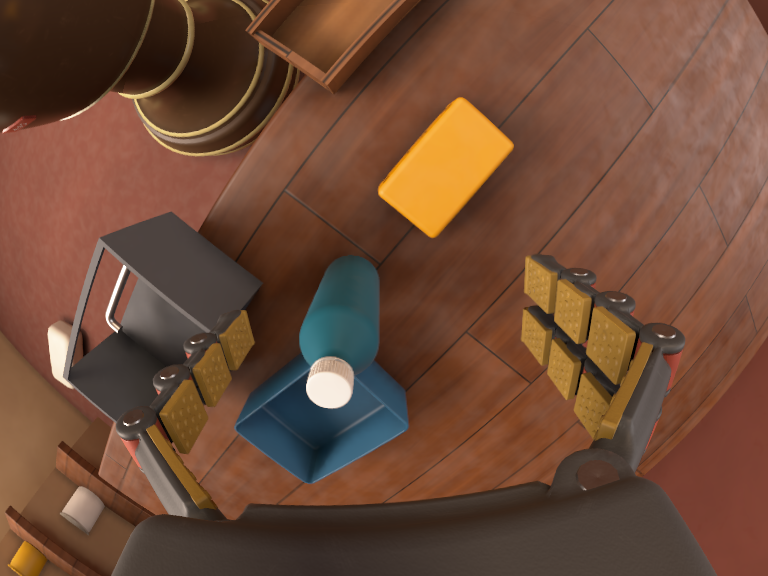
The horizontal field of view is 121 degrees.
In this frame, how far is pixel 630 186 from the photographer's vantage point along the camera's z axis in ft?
1.177

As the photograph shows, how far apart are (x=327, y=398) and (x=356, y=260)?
0.182m

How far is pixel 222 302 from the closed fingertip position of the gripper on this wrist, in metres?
0.209

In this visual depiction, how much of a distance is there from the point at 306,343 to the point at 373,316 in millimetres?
55

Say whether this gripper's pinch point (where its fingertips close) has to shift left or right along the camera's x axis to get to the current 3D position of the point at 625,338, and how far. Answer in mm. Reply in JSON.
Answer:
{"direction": "right", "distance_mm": 68}

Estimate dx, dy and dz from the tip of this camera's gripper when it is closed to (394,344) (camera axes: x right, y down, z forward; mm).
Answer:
(11, 55, 257)

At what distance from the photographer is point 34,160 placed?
1005 mm

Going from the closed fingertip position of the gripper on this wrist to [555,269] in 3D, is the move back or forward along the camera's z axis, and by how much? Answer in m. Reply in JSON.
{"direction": "back", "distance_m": 0.032}

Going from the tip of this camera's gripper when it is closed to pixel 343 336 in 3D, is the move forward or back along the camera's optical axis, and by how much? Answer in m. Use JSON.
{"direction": "forward", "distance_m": 0.072}

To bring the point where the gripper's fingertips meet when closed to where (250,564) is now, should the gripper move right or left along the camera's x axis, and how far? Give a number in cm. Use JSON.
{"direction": "left", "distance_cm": 1.9}

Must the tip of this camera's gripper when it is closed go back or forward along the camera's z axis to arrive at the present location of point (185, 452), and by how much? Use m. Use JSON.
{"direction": "back", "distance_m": 0.069}

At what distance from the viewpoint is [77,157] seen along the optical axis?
1.024m

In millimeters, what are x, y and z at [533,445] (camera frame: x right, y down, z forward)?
(231, 243, 494)

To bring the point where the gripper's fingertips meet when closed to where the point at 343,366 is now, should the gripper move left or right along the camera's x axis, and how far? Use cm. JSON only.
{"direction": "left", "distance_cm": 2.6}

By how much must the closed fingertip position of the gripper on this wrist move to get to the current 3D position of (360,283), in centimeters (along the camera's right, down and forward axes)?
(-2.1, -1.6, 14.2)

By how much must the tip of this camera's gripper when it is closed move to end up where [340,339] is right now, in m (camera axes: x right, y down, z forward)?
(-0.030, 0.022, 0.070)

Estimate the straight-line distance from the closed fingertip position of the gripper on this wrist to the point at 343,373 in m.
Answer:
0.062

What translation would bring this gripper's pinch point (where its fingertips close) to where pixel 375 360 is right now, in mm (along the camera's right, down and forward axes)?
(-11, 75, 265)

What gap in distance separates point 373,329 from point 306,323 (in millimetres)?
48

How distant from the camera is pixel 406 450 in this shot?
19.22 inches
